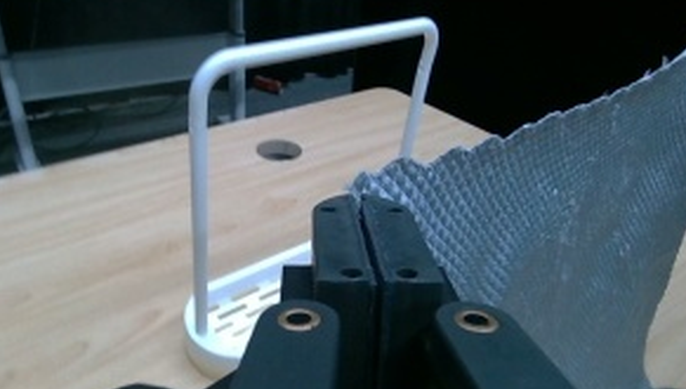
Operator: Looking at this photo, what's the depth of the surface at x=368, y=345?
Robot: roughly 80 mm
Operator: Looking at this photo, what's the depth of the surface at x=420, y=241?
Robot: roughly 91 mm
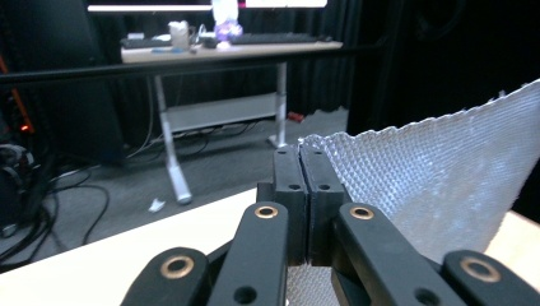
Operator: Looking at this photo, what's the depth of the surface at x=492, y=63?
Robot: roughly 861 mm
Operator: Looking at this photo, what's the depth of the surface at x=331, y=14?
Robot: roughly 2058 mm
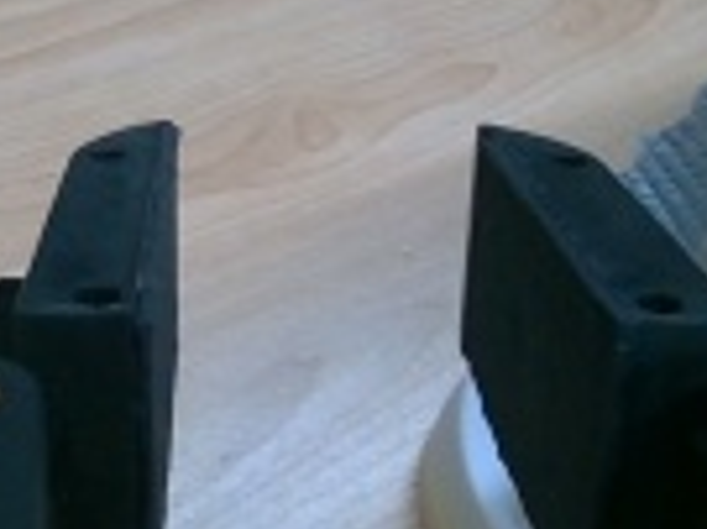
Operator: Looking at this photo, what's the depth of the surface at x=322, y=18?
Robot: roughly 315 mm
Operator: Looking at this photo, what's the depth of the surface at x=295, y=206?
Robot: roughly 271 mm
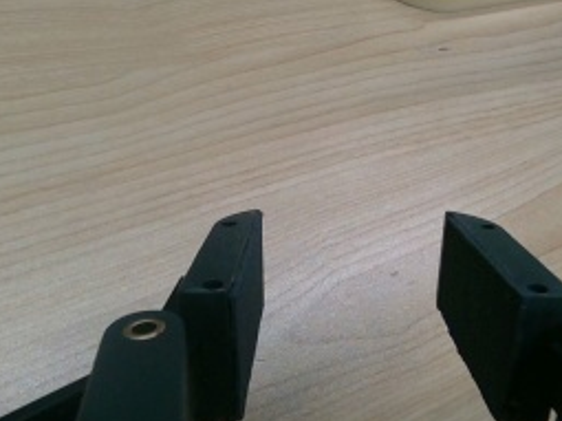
Operator: Looking at this photo, what's the depth of the surface at x=543, y=336?
Robot: roughly 70 mm
Operator: Looking at this photo, what's the depth of the surface at x=305, y=51?
Robot: roughly 227 mm
